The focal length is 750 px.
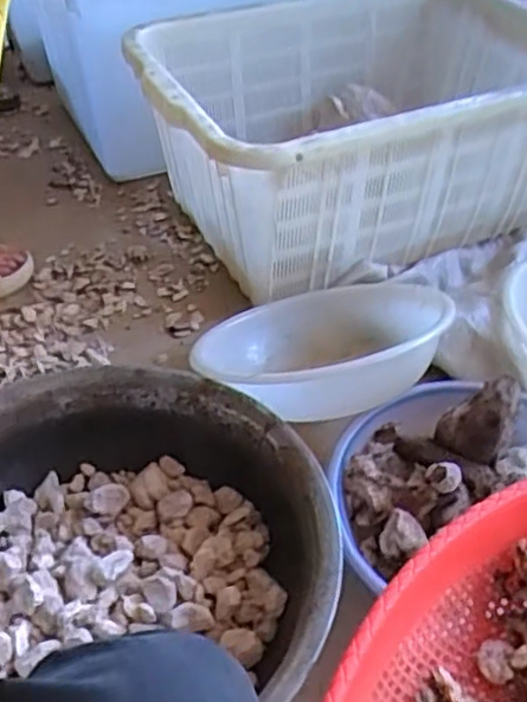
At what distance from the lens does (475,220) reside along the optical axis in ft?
3.694

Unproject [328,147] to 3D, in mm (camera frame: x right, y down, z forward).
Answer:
(78, -242, 887)

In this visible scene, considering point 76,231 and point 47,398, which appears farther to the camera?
point 76,231

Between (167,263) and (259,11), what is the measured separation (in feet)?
1.394

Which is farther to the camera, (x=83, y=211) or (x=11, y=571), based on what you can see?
(x=83, y=211)

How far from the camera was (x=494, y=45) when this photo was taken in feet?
4.421

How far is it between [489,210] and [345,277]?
0.815 feet

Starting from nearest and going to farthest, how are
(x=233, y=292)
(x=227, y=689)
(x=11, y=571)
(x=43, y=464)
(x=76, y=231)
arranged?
(x=227, y=689), (x=11, y=571), (x=43, y=464), (x=233, y=292), (x=76, y=231)

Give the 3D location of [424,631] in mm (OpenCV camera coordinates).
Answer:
(92, 160, 425)

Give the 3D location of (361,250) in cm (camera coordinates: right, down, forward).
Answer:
(14.0, -14.3, 105.7)

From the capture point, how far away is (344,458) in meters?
0.803

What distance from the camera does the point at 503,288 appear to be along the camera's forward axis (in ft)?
3.283

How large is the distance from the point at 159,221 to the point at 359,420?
0.579 meters

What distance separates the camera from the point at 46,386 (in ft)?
2.690

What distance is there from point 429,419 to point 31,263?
2.149 feet

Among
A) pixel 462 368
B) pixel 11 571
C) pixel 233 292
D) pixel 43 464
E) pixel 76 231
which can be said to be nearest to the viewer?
pixel 11 571

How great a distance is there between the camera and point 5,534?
80.5 centimetres

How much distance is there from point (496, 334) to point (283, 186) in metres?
0.329

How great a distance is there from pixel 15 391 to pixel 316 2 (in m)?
0.812

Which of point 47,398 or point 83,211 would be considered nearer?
point 47,398

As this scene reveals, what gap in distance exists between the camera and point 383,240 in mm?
1065

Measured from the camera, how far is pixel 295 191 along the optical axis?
921 mm

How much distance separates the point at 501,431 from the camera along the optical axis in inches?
30.76
